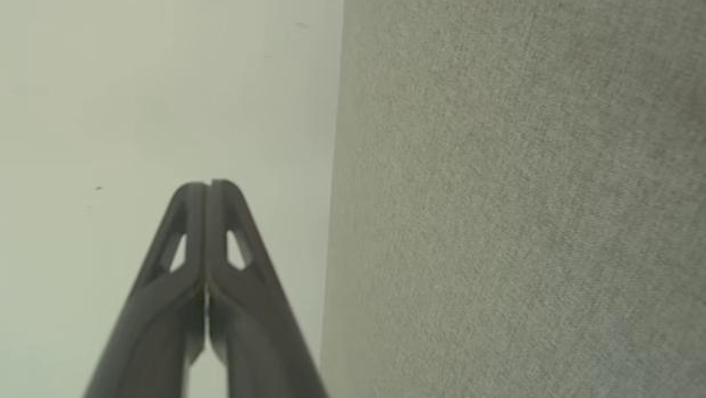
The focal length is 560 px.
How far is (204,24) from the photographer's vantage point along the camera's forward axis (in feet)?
1.666

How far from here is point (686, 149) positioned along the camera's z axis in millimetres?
156

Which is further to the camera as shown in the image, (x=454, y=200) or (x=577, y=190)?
(x=454, y=200)

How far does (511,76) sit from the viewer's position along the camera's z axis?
0.220 meters

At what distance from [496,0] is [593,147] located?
73 millimetres

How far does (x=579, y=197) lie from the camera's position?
192 millimetres

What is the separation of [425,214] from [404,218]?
3.1 cm

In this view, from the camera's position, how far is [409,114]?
0.316m

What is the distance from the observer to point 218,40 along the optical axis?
518 millimetres

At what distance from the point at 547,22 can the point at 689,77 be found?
0.185 ft

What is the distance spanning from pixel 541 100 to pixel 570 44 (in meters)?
0.022

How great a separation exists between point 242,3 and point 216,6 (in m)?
0.025

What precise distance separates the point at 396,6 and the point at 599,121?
0.176 m

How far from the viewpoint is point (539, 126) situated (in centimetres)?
20.7

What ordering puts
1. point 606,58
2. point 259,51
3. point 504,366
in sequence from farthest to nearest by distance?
point 259,51, point 504,366, point 606,58

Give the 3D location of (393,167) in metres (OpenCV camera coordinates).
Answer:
(0.022, -0.019, 0.342)

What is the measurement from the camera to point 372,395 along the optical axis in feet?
1.331

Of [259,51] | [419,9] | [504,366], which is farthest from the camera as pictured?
[259,51]

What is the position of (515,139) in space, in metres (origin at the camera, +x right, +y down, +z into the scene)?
(0.058, -0.022, 0.220)

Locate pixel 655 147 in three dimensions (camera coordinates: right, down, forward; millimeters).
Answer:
(77, -14, 165)

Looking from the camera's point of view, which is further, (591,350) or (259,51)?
(259,51)

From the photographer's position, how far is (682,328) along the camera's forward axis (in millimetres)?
162

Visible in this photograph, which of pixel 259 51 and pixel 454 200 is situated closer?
pixel 454 200
